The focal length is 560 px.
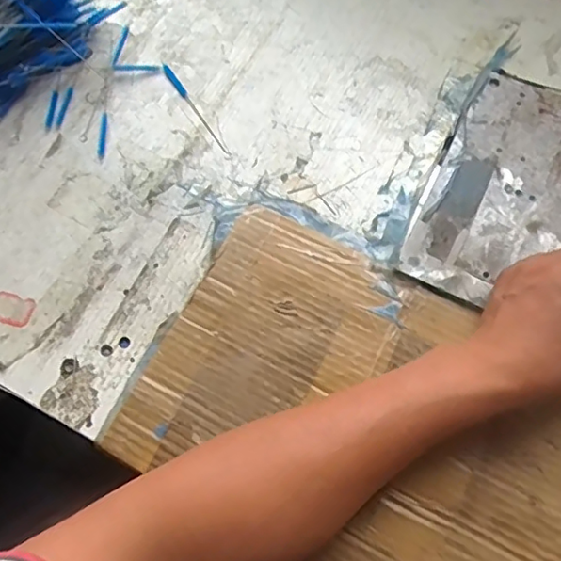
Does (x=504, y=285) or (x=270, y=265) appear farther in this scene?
(x=270, y=265)

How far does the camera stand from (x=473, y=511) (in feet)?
1.27

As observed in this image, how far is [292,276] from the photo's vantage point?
450 millimetres

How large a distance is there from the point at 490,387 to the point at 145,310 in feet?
0.85

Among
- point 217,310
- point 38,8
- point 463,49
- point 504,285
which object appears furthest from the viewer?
point 463,49

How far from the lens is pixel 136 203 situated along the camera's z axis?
0.49 m

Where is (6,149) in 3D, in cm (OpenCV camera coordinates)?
(-25.3, -12.2, 50.8)

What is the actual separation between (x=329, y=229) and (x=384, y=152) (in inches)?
3.71

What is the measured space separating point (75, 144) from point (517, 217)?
393 millimetres

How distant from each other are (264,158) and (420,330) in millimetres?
202

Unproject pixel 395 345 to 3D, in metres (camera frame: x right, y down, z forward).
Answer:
(0.087, 0.048, 0.429)

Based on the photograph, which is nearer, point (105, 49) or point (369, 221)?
point (369, 221)

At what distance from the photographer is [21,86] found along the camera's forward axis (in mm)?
520

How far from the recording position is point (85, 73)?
0.54 metres

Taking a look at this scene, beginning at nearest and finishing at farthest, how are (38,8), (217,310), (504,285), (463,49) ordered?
1. (504,285)
2. (217,310)
3. (38,8)
4. (463,49)

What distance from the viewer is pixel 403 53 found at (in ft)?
1.77

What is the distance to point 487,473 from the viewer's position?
0.40 meters

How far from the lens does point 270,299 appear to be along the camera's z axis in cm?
44.5

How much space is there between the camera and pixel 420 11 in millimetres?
565

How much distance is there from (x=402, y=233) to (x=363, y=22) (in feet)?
0.83

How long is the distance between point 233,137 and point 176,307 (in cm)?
16.8

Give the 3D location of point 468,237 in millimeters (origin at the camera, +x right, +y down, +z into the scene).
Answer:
(151, -35, 450)

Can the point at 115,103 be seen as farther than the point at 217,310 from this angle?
Yes
